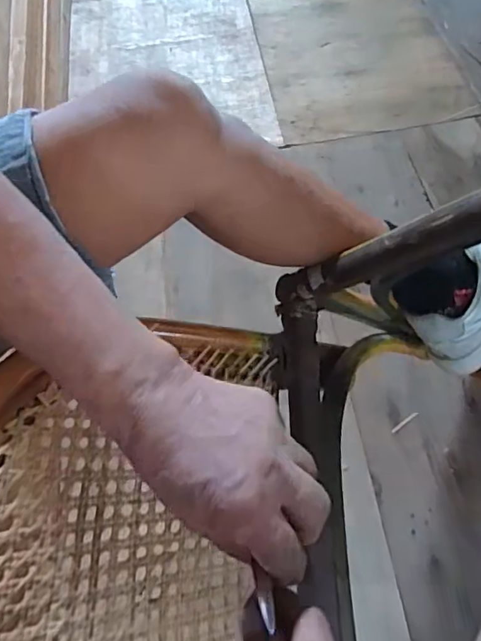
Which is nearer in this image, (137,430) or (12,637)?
(137,430)

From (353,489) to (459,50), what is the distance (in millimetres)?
854

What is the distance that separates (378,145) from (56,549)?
2.436 ft

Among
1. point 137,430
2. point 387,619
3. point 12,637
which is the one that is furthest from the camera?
point 387,619

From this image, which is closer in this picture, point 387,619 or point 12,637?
point 12,637

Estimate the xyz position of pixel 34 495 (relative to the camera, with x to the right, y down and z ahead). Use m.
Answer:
(-0.132, 0.101, 0.379)

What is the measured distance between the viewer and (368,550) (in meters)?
0.655

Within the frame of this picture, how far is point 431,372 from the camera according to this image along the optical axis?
71.4 centimetres

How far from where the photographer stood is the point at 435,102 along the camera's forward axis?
86.5 centimetres

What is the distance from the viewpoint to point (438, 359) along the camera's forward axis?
0.558 metres

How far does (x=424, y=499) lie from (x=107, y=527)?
447 millimetres

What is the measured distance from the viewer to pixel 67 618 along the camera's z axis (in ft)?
1.245

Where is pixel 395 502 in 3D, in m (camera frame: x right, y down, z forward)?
(0.206, 0.208, 0.694)

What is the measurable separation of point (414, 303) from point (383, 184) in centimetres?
33.7

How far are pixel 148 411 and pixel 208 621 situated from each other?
8.10 inches

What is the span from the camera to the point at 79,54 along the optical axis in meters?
0.934

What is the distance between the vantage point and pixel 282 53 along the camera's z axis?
907 mm

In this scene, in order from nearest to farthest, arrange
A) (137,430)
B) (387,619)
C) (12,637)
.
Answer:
(137,430), (12,637), (387,619)

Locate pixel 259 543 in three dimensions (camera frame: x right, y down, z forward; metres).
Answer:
(0.013, 0.103, 0.290)

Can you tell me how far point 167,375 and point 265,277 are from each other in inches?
19.76

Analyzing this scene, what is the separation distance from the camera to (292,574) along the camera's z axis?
304 millimetres

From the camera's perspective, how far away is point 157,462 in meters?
0.290
